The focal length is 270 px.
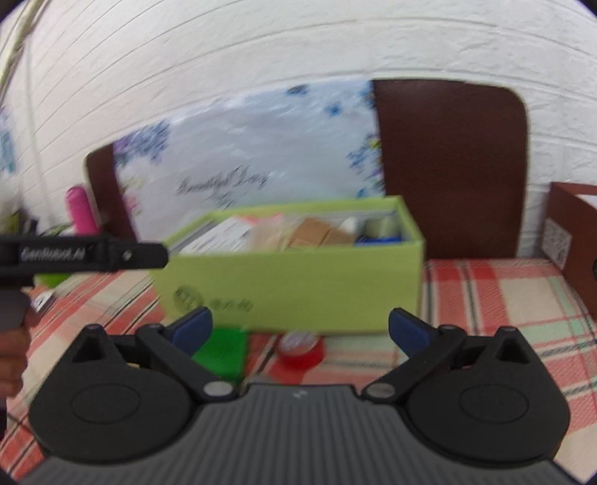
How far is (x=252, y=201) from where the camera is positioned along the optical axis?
1.332ft

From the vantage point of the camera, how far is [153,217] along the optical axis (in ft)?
1.582

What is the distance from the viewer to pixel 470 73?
260 mm

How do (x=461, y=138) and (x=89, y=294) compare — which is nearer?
(x=461, y=138)

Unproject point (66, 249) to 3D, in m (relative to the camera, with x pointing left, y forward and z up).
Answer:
(0.106, 0.094, -0.003)

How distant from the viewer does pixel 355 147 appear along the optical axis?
33.2 centimetres

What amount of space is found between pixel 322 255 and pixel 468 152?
240 millimetres

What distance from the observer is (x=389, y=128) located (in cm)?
30.9

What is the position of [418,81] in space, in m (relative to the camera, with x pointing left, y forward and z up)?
(-0.145, 0.274, 0.195)

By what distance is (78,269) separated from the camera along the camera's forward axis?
0.101 meters

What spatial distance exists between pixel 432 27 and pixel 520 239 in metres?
0.319

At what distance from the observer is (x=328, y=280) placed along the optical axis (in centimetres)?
22.7

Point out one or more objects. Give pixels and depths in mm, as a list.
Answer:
- green block (220,354): 238 mm
- brown board (448,168): 306 mm
- red tape roll (300,349): 239 mm

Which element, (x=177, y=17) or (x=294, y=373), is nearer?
(x=294, y=373)

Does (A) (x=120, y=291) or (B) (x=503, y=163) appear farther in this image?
(A) (x=120, y=291)

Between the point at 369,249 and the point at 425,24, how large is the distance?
1.016ft

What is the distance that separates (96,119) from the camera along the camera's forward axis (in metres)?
0.458

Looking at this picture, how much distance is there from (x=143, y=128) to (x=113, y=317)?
327 mm
